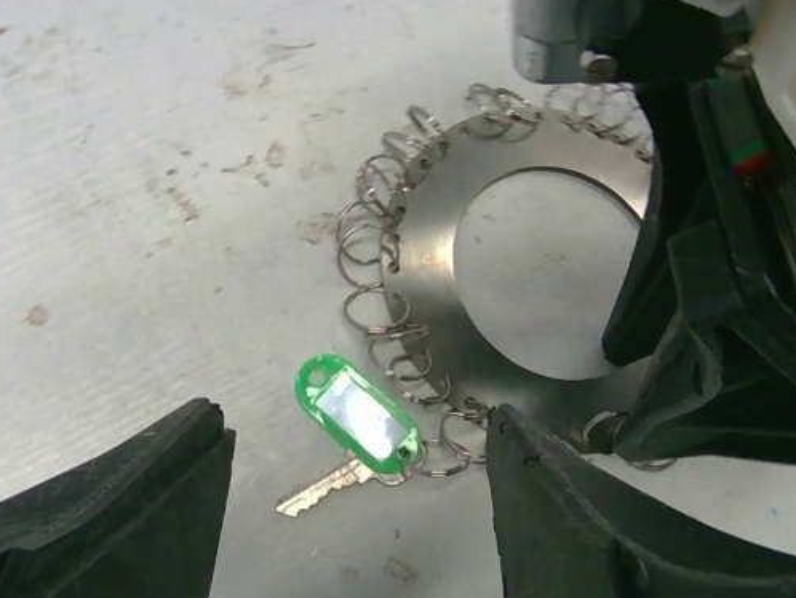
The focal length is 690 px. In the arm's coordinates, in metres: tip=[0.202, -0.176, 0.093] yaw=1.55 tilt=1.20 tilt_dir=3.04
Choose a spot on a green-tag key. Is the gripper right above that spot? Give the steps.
Green-tag key: pixel (355, 413)
Spot straight below the gripper: (312, 464)
Offset right in the image ≈ 0.014 m
Offset up in the image ≈ 0.017 m
Image right, in the arm's axes = (cos(yaw), sin(yaw)) = (cos(1.55), sin(1.55)) = (0.021, 1.000)
Image up, in the arm's axes = (-sin(yaw), cos(yaw)) = (-1.000, 0.021)
Move = offset right × image right + offset up × image up = 0.014 × (0.021, 1.000) + 0.017 × (-1.000, 0.021) = (-0.017, 0.014) m
Target = tip + move = (0.202, -0.176) + (-0.017, 0.014) = (0.185, -0.162) m
Distance to move = √((-0.017)² + 0.014²) = 0.022 m
Lined up (within 0.02 m)? 0.022 ≥ 0.02, so no
